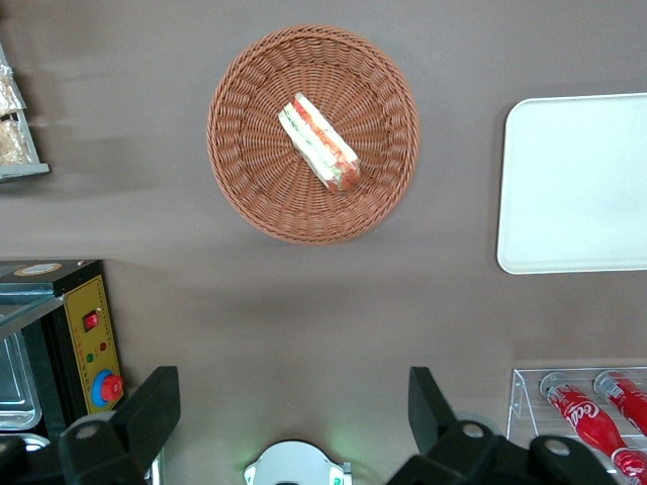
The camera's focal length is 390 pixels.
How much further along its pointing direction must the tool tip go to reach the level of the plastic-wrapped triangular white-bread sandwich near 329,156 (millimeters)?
Approximately 348 millimeters.
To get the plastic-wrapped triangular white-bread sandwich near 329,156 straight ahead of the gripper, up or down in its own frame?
Up.
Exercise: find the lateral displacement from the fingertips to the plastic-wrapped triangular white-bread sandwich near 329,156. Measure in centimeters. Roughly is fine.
2 centimeters to the right.
